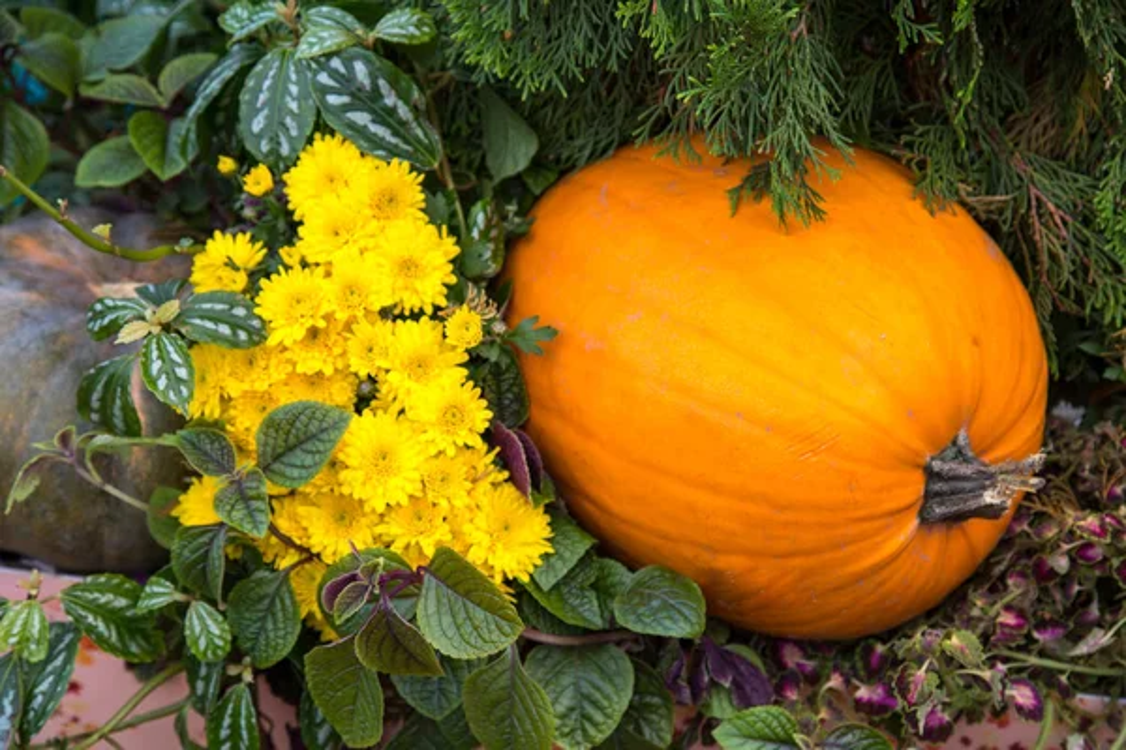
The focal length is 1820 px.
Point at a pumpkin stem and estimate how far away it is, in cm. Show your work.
Pixel: (973, 484)
Edge pixels: (924, 492), (1042, 465)
Apparent size = √((1042 − 924)² + (492 − 465)²) = 121 px
Physical size ≈ 6.8 cm
Distance from the camera = focal length × physical size / apparent size = 1820 × 6.8 / 121 = 102.3 cm
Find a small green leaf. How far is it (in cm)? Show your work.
Pixel: (276, 107)
Edge pixels: (273, 164), (282, 47)
Apparent size = √((282 − 273)² + (164 − 47)²) = 117 px
Physical size ≈ 7.0 cm
Distance from the camera = focal length × physical size / apparent size = 1820 × 7.0 / 117 = 108.9 cm
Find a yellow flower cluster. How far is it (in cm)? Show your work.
Pixel: (366, 370)
Edge pixels: (303, 152), (419, 561)
Apparent size = √((419 − 303)² + (561 − 152)²) = 425 px
Physical size ≈ 24.1 cm
Distance from the camera = focal length × physical size / apparent size = 1820 × 24.1 / 425 = 103.2 cm
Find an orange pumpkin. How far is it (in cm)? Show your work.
Pixel: (781, 389)
Edge pixels: (515, 254), (1014, 505)
Apparent size = √((1014 − 515)² + (505 − 254)²) = 559 px
Physical size ≈ 32.0 cm
Distance from the camera = focal length × physical size / apparent size = 1820 × 32.0 / 559 = 104.2 cm
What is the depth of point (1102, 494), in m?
1.108
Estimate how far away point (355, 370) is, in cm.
102.3
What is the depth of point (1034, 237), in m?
1.116
